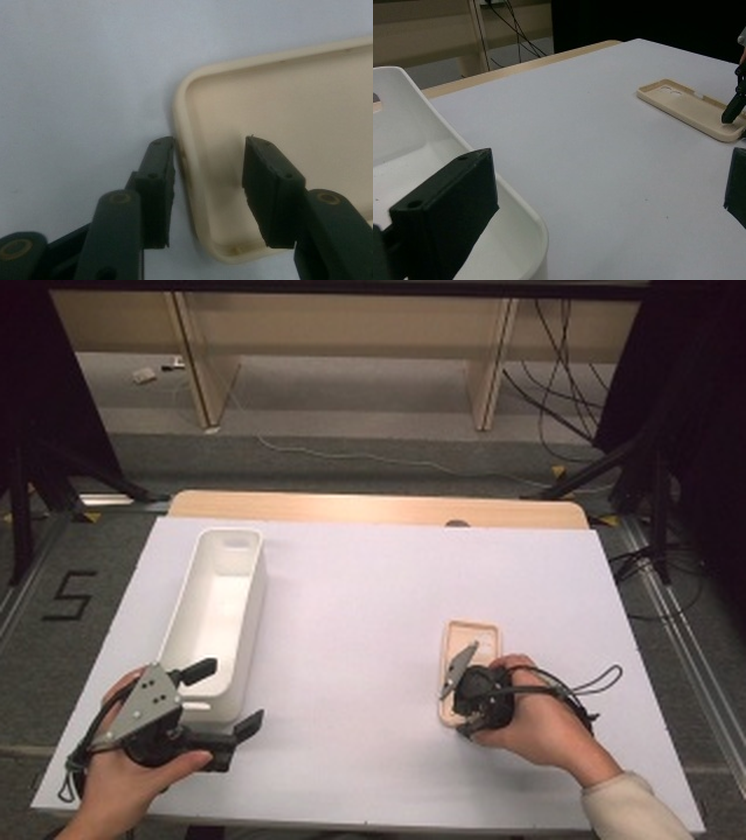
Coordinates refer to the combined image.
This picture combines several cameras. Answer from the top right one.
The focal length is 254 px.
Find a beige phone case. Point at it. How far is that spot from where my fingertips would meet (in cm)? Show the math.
Where the fingertips would meet: at (611, 156), depth ≈ 11.4 cm
Beige phone case: at (688, 105), depth ≈ 39.7 cm
Forward = object depth - fingertip depth = 39.7 - 11.4 = 28.3 cm
Right of the fingertips ≈ 14.4 cm
Down from the fingertips ≈ -6.1 cm
Total distance = √(forward² + right² + down²) = √(28.3² + 14.4² + (-6.1)²) = 32.3 cm
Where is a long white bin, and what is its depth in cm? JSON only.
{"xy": [396, 75], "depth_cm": 25.1}
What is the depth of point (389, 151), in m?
0.277
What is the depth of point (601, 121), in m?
0.354
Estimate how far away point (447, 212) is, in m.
0.066
